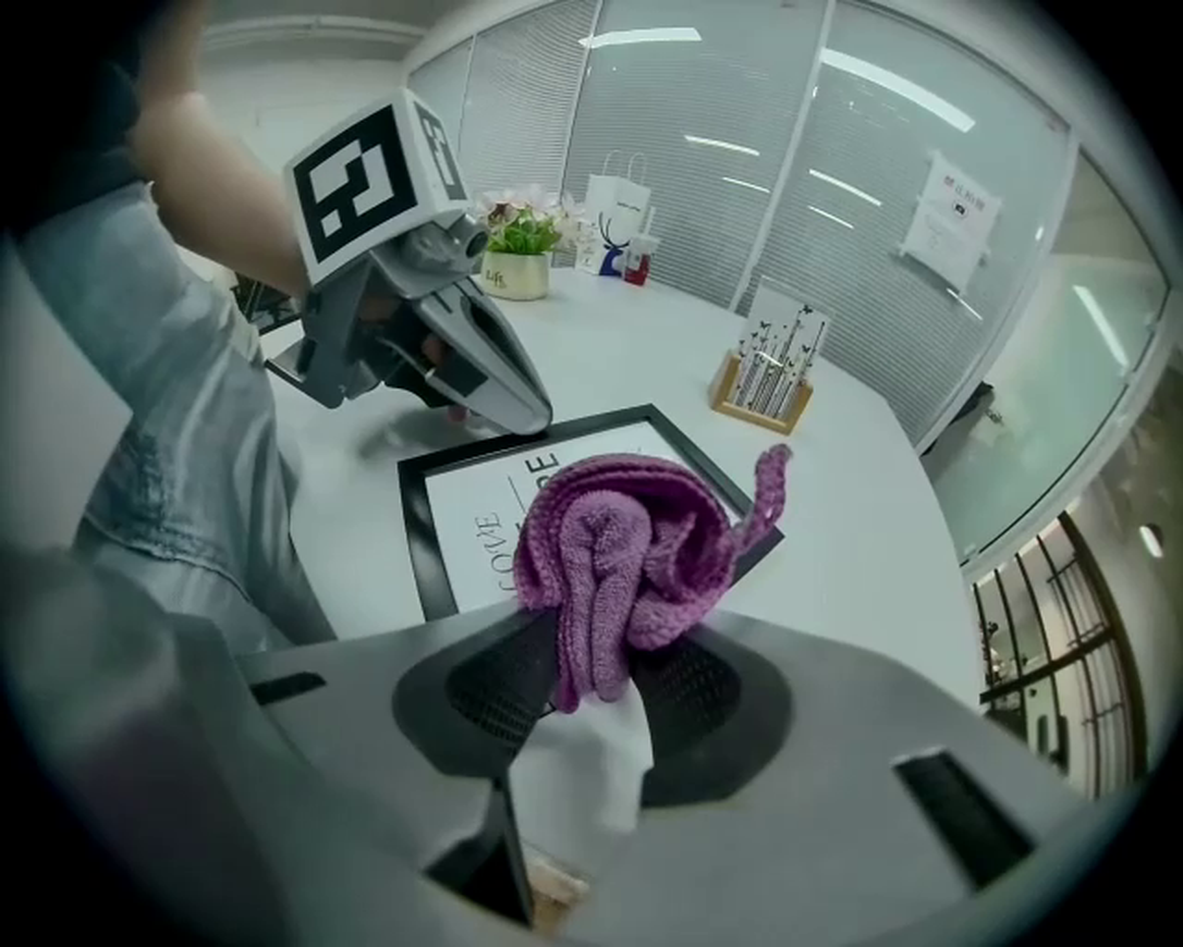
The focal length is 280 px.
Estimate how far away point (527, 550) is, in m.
0.097
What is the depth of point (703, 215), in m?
0.916
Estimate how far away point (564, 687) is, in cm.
9.3
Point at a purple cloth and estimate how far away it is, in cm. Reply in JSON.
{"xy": [625, 544], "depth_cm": 8.5}
